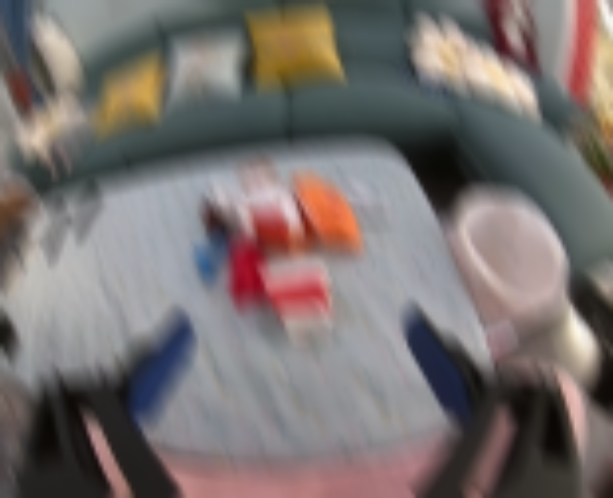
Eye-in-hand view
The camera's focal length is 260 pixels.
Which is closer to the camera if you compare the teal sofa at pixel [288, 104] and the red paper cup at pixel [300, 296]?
red paper cup

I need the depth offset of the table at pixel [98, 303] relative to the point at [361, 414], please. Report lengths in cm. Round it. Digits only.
10

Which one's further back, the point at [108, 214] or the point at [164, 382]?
point at [108, 214]

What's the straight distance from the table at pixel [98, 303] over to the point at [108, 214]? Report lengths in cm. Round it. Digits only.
26

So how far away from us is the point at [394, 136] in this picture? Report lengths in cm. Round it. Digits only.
89

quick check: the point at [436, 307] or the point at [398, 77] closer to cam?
point at [436, 307]

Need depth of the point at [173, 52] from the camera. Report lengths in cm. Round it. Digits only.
101

